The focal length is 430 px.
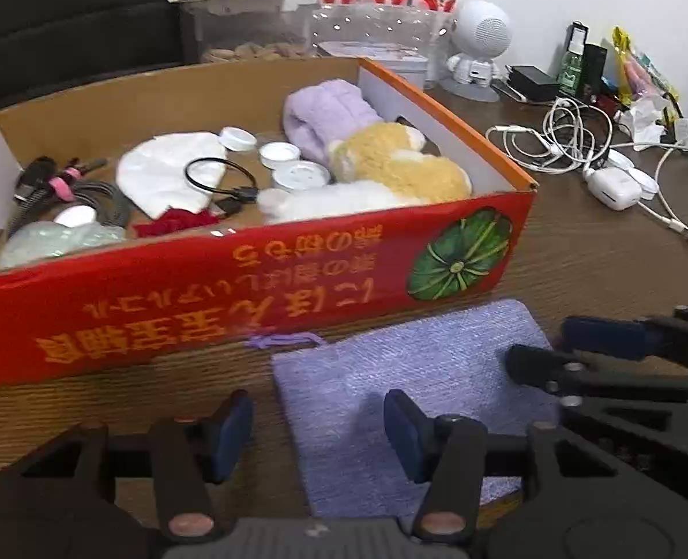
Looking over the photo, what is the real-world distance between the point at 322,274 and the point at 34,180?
0.248 m

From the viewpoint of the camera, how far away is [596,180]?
0.341 metres

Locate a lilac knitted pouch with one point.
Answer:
[408,370]

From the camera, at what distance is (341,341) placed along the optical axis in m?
0.196

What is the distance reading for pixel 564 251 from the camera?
0.280 metres

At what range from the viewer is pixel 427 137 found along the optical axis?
0.878ft

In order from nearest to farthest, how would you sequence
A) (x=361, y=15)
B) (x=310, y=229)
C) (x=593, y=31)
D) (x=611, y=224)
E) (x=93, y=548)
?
(x=93, y=548) < (x=310, y=229) < (x=611, y=224) < (x=361, y=15) < (x=593, y=31)

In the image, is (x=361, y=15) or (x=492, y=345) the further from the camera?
(x=361, y=15)

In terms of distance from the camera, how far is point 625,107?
0.527m

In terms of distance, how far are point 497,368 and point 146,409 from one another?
0.532ft

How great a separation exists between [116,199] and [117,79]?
108 mm

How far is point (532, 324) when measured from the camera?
0.218 metres

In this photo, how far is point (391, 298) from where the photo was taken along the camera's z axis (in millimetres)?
206

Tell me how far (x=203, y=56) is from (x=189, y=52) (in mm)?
16

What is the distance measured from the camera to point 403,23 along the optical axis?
0.433 m

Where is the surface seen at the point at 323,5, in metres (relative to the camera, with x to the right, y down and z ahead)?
(-0.017, -0.291, 0.391)

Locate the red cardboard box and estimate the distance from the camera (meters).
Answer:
(206,300), 0.165 meters

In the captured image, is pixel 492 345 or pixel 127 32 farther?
pixel 127 32

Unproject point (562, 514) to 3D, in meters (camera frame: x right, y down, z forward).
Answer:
(0.037, 0.038, 0.057)
